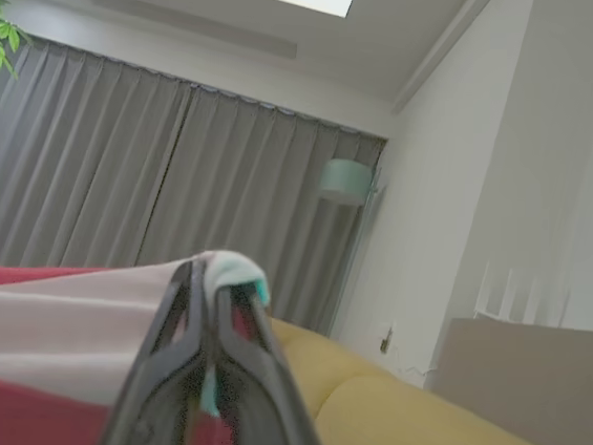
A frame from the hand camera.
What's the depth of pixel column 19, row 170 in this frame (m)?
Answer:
3.42 meters.
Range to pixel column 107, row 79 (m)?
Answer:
It's 3.61 meters away.
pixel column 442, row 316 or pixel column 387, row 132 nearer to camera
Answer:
Pixel column 442, row 316.
